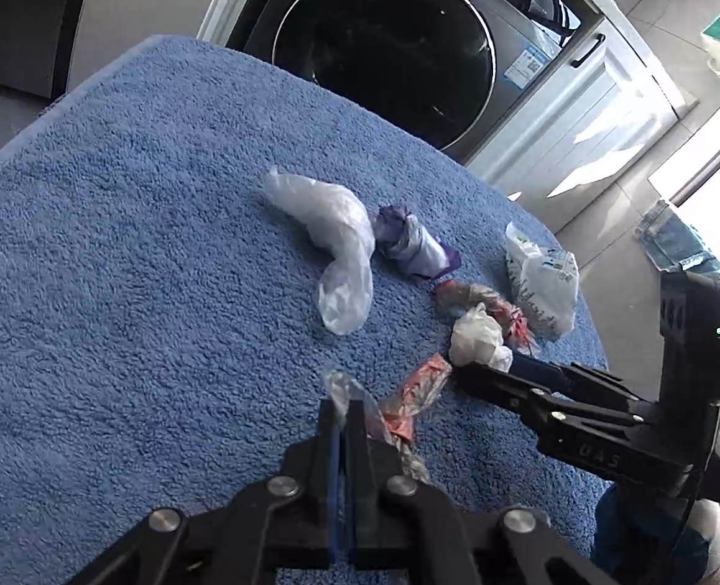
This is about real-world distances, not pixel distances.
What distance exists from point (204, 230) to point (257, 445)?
113 millimetres

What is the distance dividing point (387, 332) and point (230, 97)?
0.226 meters

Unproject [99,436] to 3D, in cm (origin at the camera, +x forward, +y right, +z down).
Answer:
(10.6, -9.3, 5.1)

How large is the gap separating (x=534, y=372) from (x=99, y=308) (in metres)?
0.244

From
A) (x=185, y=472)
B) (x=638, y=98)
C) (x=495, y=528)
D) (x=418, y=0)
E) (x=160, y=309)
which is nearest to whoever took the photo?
(x=495, y=528)

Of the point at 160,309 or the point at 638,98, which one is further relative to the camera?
the point at 638,98

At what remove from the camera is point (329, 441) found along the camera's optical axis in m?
0.095

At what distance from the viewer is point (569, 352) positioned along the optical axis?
34.2 centimetres

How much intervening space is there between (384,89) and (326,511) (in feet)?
2.768

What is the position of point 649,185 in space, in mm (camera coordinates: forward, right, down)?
(811, 811, -308)

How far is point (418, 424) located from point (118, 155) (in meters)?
0.226

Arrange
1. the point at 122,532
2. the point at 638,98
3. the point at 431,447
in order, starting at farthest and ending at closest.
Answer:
the point at 638,98
the point at 431,447
the point at 122,532

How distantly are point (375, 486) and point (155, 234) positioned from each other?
0.511 feet

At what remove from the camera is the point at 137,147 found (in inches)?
7.43

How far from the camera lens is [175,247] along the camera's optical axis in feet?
0.548

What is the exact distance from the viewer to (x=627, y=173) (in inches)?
35.11

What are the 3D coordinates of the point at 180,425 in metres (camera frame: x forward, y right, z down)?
(0.126, -0.068, 0.050)

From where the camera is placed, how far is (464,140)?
86.2 centimetres

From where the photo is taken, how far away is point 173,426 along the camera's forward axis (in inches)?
4.89

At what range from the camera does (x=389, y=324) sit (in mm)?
222

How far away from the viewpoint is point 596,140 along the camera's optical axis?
0.839 m

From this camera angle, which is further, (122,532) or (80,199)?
(80,199)

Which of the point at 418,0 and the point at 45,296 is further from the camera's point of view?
the point at 418,0
